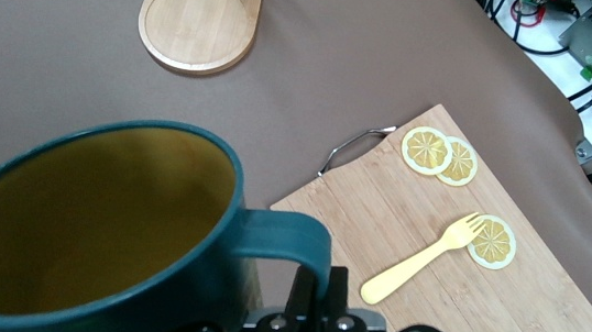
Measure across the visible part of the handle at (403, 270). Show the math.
True size: about 10.4 cm
Edge pixels: (362, 298), (444, 244)
Apparent size = sqrt((444 - 362)^2 + (298 - 244)^2) = 98 px
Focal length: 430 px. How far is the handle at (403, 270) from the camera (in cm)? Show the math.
Distance = focal length * true size / apparent size = 430 * 10.4 / 98 = 45.6 cm
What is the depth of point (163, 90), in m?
0.489
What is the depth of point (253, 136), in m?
0.487
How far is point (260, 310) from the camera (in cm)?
12.7
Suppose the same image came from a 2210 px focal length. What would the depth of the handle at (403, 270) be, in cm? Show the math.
Distance = focal length * true size / apparent size = 2210 * 10.4 / 98 = 234.5 cm
